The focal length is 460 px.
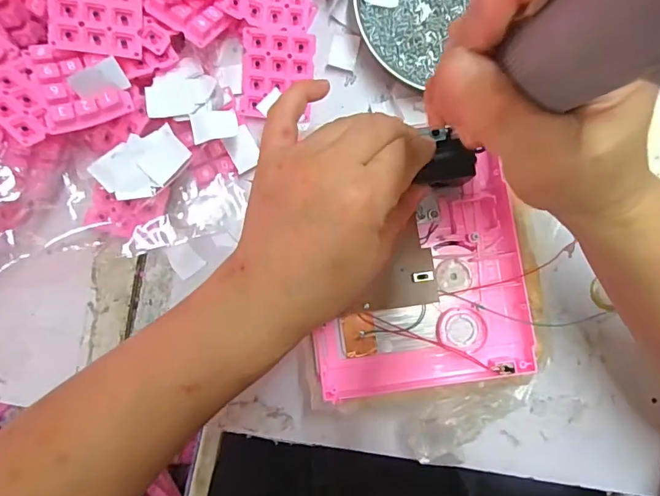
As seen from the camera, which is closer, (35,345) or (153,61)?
(153,61)

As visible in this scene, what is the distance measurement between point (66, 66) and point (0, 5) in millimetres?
53

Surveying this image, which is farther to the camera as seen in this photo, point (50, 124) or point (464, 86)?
point (50, 124)

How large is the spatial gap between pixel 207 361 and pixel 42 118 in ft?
0.596

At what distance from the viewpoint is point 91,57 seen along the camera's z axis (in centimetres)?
28.5

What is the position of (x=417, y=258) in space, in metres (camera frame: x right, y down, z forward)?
(0.057, 0.006, 0.293)

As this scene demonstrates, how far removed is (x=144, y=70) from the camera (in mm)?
298

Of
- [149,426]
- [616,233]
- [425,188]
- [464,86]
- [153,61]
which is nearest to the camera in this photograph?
[464,86]

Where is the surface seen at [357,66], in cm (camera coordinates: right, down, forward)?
(2.1, -13.3, 33.1)

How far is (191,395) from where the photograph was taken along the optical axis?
22.2 centimetres

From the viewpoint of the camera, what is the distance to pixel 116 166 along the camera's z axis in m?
0.292

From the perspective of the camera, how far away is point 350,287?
23.0cm

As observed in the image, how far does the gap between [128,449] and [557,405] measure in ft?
0.916

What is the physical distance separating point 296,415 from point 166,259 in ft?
0.476

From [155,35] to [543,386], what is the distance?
35.6 centimetres

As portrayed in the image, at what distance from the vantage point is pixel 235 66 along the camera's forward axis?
331 mm

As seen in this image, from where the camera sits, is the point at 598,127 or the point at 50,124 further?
the point at 50,124

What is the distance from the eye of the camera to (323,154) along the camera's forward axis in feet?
0.715

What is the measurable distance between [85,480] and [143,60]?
0.240 metres

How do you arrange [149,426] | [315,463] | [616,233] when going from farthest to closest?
[315,463] > [149,426] > [616,233]

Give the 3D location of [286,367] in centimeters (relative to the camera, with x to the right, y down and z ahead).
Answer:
(-3.0, 8.5, 33.9)

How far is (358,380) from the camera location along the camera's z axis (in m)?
0.295

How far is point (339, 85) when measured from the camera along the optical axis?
0.331m
